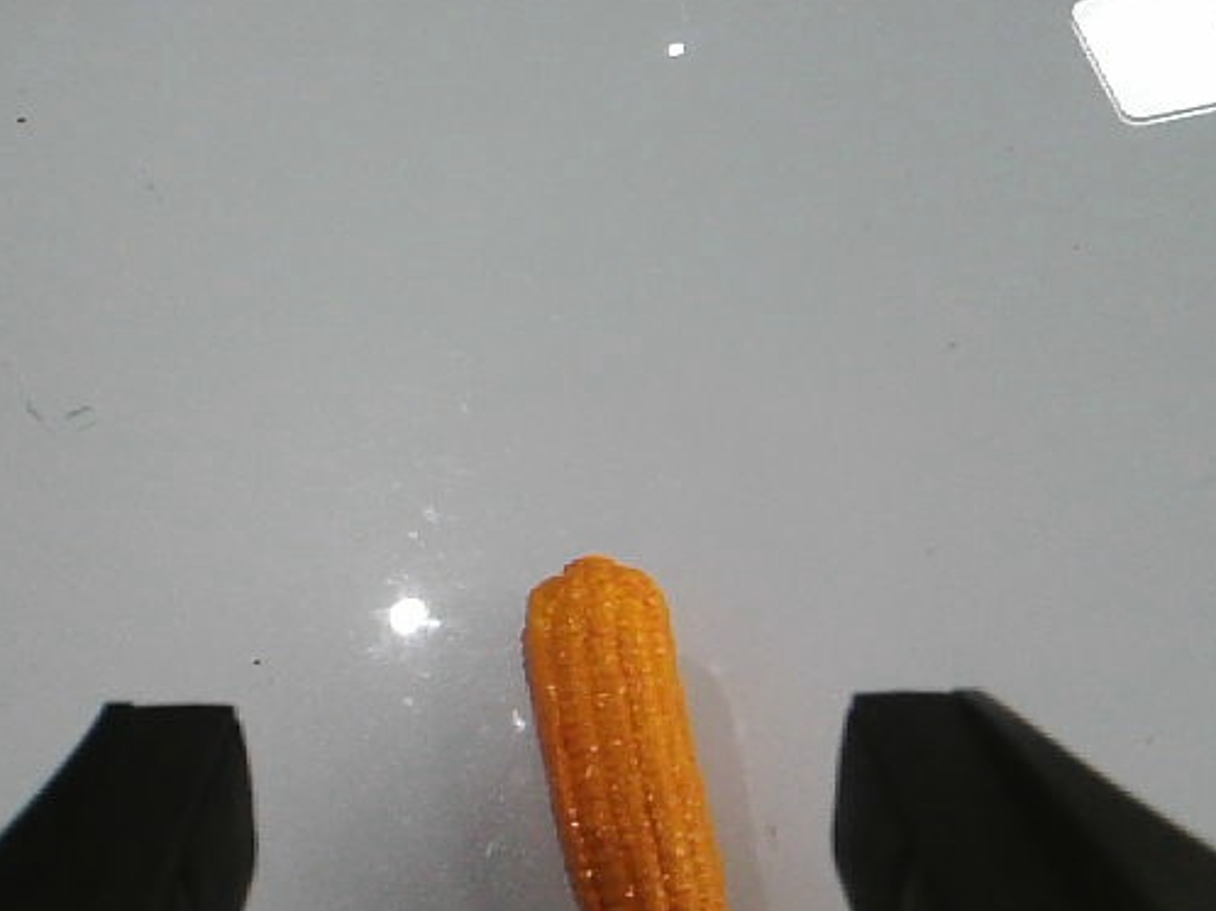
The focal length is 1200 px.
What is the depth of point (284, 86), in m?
0.610
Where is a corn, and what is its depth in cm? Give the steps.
Location: (628, 797)
Endpoints: (557, 823), (708, 791)
Span in the image = sqrt((708 - 557)^2 + (823 - 791)^2) = 154 px
Physical span: about 4.2 cm
Depth = focal length * physical span / span in the image = 1200 * 4.2 / 154 = 32.7 cm
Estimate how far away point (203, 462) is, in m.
0.478
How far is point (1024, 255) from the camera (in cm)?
44.8
